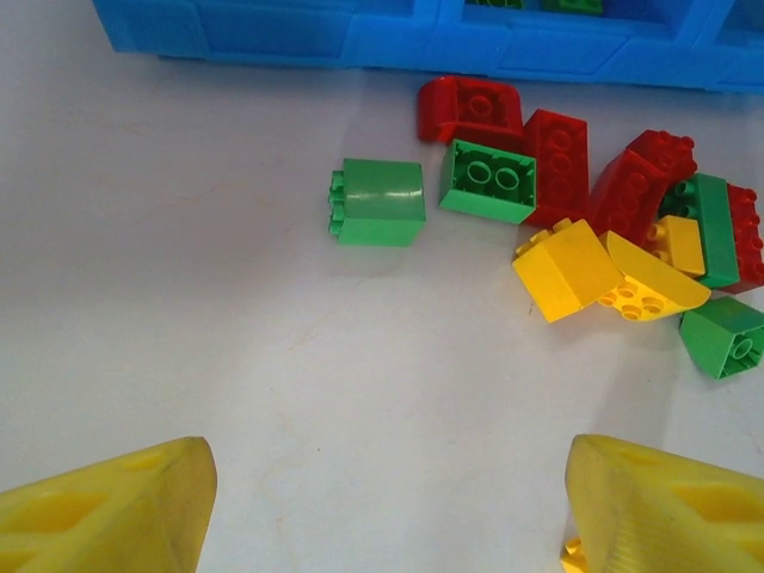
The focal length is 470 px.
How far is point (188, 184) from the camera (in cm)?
23.4
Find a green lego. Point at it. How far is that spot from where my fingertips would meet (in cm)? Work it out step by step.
Where the fingertips would meet: at (390, 460), depth ≈ 9.4 cm
Green lego: at (380, 203), depth ≈ 21.7 cm
Forward = object depth - fingertip depth = 21.7 - 9.4 = 12.3 cm
Right of the fingertips ≈ -0.3 cm
Down from the fingertips ≈ -7.3 cm
Straight-line distance = sqrt(forward^2 + right^2 + down^2) = sqrt(12.3^2 + (-0.3)^2 + (-7.3)^2) = 14.3 cm
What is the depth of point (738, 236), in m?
0.27
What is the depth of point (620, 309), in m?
0.26
